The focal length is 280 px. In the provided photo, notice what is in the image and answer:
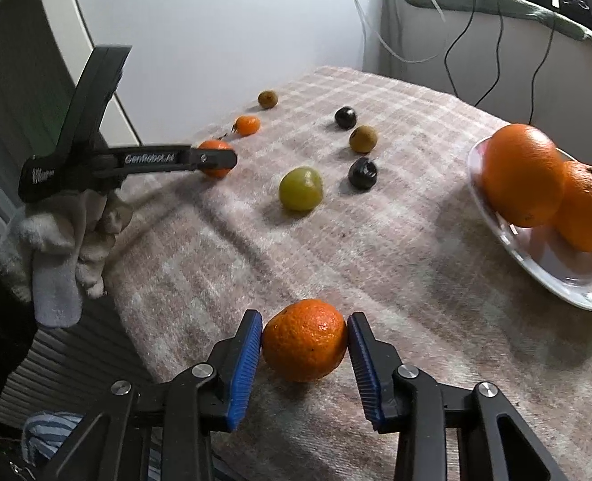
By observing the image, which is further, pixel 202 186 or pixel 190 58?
pixel 190 58

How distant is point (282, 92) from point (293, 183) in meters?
0.255

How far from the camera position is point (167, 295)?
0.182 m

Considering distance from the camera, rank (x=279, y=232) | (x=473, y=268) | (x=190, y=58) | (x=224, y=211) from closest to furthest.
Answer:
(x=473, y=268), (x=279, y=232), (x=224, y=211), (x=190, y=58)

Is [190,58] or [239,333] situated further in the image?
[190,58]

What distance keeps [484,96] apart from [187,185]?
1.992ft

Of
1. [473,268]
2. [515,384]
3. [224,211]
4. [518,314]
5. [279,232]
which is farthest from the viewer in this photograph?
[224,211]

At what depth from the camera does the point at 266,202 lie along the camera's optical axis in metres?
0.221

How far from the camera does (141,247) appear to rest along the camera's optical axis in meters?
0.218

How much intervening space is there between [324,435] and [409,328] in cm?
7.3

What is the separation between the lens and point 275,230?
20.0 cm

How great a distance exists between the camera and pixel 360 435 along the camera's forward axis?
0.349 feet

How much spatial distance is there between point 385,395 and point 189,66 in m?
0.418

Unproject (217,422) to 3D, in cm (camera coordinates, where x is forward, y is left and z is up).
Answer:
(6.2, 2.2, -5.0)

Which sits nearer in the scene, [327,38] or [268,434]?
[268,434]

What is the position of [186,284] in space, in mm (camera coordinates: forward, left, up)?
(184, 78, -31)

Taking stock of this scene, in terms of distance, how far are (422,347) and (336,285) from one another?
0.063 metres

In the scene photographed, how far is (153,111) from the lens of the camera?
314 millimetres

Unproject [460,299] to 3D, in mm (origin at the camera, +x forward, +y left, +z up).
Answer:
(140, -97, -34)

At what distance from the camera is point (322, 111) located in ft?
1.031

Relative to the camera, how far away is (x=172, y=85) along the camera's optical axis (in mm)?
311

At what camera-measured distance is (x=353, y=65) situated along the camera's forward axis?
0.517m

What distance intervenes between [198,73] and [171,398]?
15.85 inches
